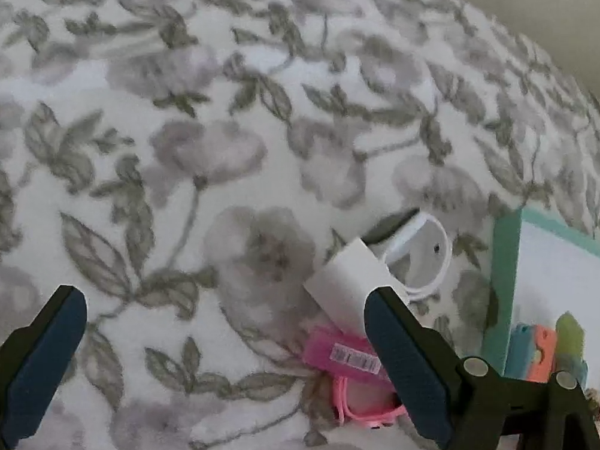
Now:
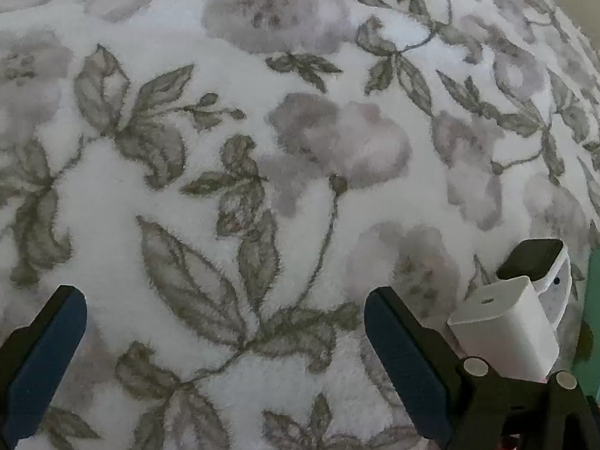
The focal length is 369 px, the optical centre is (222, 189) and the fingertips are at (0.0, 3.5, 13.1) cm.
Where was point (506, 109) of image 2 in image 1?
[375, 105]
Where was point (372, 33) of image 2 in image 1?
[236, 66]
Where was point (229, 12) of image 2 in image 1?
[124, 71]
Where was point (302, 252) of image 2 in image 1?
[170, 231]
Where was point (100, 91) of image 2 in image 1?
[40, 134]
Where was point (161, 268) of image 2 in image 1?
[75, 245]
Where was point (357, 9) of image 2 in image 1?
[224, 50]
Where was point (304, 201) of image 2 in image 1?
[173, 196]
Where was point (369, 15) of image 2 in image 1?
[232, 53]
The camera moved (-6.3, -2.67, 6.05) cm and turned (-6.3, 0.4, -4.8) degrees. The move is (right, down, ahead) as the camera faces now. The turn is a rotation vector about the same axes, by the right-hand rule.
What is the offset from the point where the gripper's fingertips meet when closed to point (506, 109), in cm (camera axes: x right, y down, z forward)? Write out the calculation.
Match in image 1: (375, 105)
Lens distortion: too large to triangulate
Estimated depth ≈ 17.6 cm
Right of the camera ≈ 17.8 cm
Down from the camera ≈ -5.0 cm
From the fingertips = (right, down, depth) - fingertips = (17.8, -5.0, 17.6) - (0.0, 3.5, 13.1) = (17.8, -8.5, 4.5) cm
Between the fingers? no
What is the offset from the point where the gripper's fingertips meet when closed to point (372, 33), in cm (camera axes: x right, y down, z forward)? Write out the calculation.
Match in image 1: (236, 66)
Lens distortion: too large to triangulate
Estimated depth ≈ 17.0 cm
Right of the camera ≈ 7.9 cm
Down from the camera ≈ -8.2 cm
From the fingertips = (right, down, depth) - fingertips = (7.9, -8.2, 17.0) - (0.0, 3.5, 13.1) = (7.9, -11.7, 3.9) cm
Between the fingers? no
